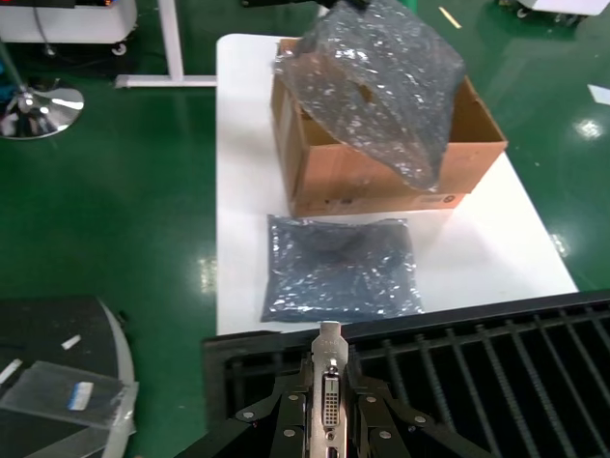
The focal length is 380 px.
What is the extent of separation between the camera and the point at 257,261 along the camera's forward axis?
0.572 m

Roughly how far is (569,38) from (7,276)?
3.605 metres

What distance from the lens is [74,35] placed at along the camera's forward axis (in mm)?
1692

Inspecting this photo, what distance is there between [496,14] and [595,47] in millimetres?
742

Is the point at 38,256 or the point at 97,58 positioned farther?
the point at 97,58

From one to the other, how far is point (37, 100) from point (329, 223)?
1.522m

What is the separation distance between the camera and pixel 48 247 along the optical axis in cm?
123.7

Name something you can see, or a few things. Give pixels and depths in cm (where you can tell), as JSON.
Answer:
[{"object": "black container", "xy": [499, 356], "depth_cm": 43.7}, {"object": "box", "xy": [383, 175]}, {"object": "silver packaging bag", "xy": [378, 84]}]

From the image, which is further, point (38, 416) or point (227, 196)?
point (38, 416)

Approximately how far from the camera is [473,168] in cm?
58.4

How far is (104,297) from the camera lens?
1.175 meters

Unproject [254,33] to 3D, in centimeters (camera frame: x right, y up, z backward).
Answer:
(-28.7, 110.7, -213.9)

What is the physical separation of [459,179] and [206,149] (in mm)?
1205

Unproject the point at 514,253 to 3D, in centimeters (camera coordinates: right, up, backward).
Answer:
(36.6, -4.3, -65.3)

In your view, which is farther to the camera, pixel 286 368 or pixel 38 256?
pixel 38 256

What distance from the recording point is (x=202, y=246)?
1327 mm

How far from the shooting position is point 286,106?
0.593 metres

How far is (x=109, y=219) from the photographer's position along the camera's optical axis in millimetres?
1328
